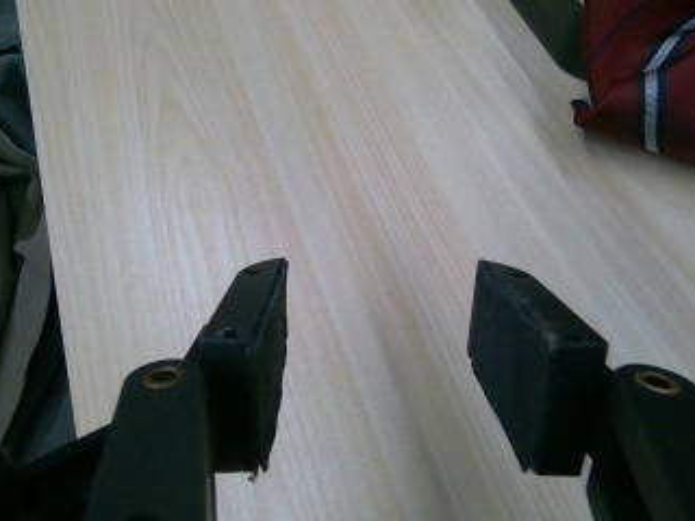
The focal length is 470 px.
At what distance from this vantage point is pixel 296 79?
0.211 metres

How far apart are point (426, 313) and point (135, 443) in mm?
126

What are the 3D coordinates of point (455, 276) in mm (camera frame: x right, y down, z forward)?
(39, 6, 173)

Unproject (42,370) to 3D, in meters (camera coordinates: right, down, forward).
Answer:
(-0.173, 0.062, 0.260)

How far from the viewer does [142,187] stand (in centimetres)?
20.4

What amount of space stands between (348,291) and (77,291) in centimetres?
11.4

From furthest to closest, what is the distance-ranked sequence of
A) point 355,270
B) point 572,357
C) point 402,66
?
point 402,66
point 355,270
point 572,357

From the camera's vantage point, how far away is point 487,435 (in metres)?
0.155

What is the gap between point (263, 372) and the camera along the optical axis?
0.259 feet

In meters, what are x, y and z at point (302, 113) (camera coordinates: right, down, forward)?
(-0.019, -0.064, 0.204)

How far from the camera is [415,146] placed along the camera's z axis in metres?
0.191

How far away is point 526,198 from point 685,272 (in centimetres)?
5.7

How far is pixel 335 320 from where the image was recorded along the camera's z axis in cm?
17.4

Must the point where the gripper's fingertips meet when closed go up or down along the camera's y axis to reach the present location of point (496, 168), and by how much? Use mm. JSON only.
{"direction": "up", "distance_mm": 44}

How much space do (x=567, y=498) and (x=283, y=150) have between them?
0.531 feet

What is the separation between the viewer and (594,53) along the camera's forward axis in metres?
0.160

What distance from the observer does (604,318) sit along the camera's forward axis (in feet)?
0.531

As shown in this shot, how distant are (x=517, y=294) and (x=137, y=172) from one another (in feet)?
0.591

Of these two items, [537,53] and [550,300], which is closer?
[550,300]

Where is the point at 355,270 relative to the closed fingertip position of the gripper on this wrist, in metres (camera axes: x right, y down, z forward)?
(-0.003, -0.005, 0.066)

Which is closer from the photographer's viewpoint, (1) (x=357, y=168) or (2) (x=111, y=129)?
(1) (x=357, y=168)

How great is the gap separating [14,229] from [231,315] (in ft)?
0.906

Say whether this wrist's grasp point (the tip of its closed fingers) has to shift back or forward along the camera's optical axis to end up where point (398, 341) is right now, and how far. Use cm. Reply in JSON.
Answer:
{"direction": "forward", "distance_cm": 5.6}

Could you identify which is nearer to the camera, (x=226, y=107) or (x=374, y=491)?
(x=374, y=491)

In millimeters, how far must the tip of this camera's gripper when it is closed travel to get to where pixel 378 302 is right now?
62

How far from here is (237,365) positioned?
0.071 metres

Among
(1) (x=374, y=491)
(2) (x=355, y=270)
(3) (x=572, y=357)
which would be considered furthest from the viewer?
(2) (x=355, y=270)
